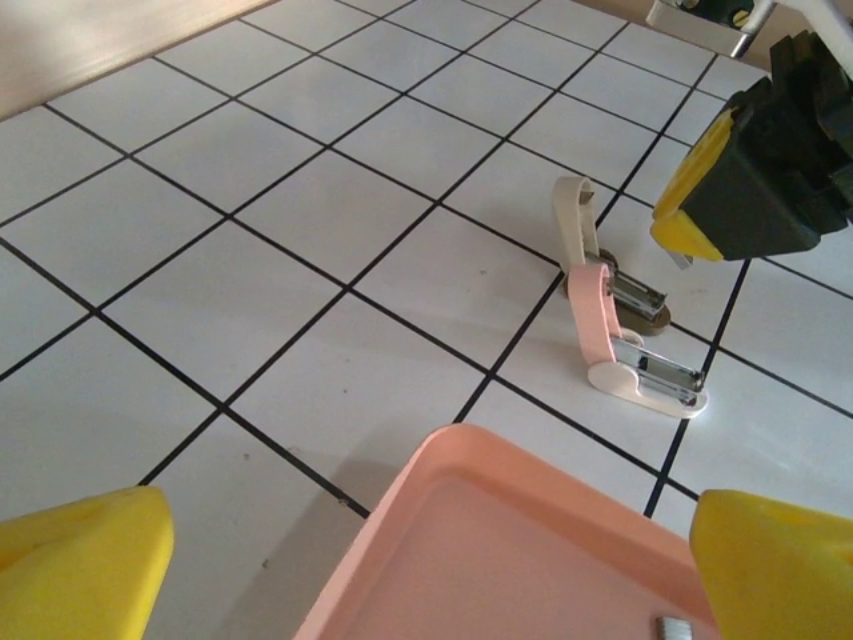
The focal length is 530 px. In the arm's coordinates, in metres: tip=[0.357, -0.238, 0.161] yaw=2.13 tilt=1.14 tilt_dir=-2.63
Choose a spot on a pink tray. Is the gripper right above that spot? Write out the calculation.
Pink tray: pixel (487, 546)
Going straight down, the gripper lands: below the image
Gap right in the image ~ 0.038 m
Gap up in the image ~ 0.039 m
Image right, in the arm's axes = (cos(yaw), sin(yaw)) = (cos(2.13), sin(2.13)) = (-0.531, 0.848)
Image up, in the arm's axes = (-sin(yaw), cos(yaw)) = (-0.848, -0.531)
Move = gap right * image right + gap up * image up = 0.038 * (-0.531, 0.848) + 0.039 * (-0.848, -0.531) = (-0.053, 0.012) m
New position = tip + move = (0.357, -0.238) + (-0.053, 0.012) = (0.304, -0.226) m
Distance to move = sqrt((-0.053)**2 + 0.012**2) = 0.054 m
Lined up (within 0.02 m)? 0.054 >= 0.02, so no
